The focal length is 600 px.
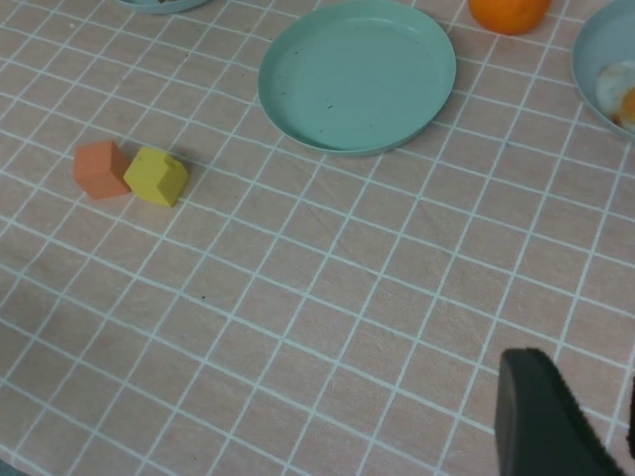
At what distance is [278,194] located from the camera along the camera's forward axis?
1.770ft

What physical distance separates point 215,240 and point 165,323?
3.23 inches

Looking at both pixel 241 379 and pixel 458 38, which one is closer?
pixel 241 379

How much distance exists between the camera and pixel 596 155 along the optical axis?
0.50m

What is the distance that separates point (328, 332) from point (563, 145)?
0.851 feet

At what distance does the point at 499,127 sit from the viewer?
533mm

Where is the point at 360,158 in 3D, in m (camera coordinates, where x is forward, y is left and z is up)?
(0.543, -0.039, 0.072)

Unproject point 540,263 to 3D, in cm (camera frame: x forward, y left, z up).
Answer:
(46.3, -17.5, -2.0)

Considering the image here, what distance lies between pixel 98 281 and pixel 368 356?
0.24 meters

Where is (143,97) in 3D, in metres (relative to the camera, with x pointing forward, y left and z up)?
(0.626, 0.176, 0.143)

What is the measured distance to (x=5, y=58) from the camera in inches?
27.13

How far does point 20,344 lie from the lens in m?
0.51

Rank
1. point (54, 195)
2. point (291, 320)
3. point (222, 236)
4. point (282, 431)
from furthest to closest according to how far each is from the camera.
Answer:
point (54, 195) → point (222, 236) → point (291, 320) → point (282, 431)

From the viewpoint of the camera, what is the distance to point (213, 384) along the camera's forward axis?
46.3 cm

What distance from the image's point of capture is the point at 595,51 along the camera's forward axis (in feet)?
1.81

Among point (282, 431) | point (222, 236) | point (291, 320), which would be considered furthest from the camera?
point (222, 236)

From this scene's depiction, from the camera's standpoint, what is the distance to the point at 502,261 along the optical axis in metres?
0.47

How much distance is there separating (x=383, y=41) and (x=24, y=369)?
1.447 ft

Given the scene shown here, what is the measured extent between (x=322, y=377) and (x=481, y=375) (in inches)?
4.62

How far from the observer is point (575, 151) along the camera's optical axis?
0.51m

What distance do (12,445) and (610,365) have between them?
447 millimetres

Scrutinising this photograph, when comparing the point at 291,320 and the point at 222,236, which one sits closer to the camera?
the point at 291,320

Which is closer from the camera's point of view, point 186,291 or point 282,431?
point 282,431
